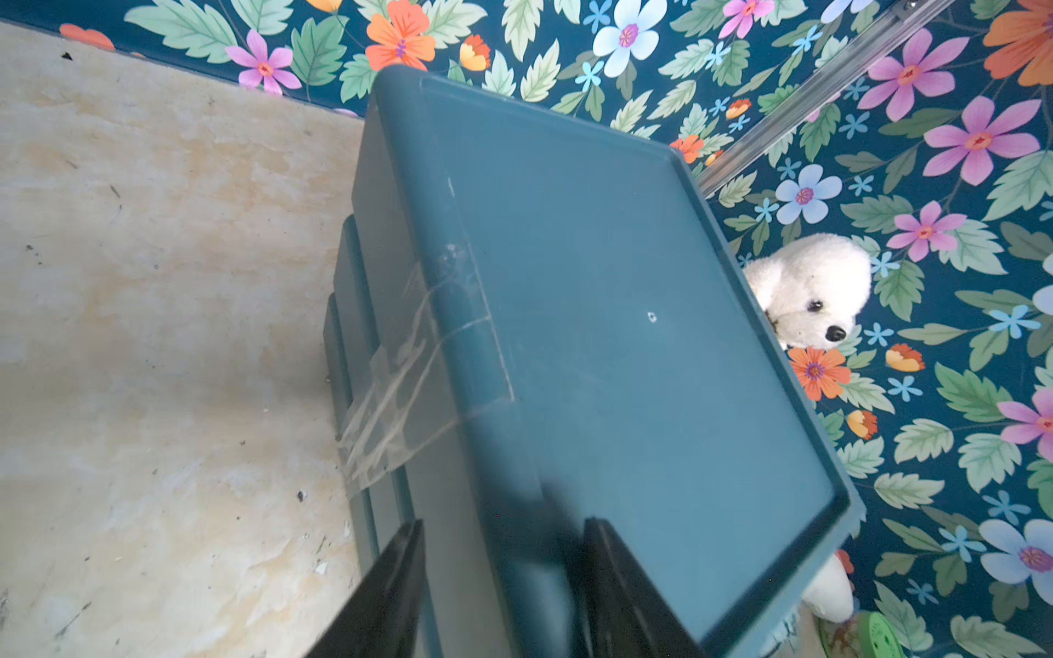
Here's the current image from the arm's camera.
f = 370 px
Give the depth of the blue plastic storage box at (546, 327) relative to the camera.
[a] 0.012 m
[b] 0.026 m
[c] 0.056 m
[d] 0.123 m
d
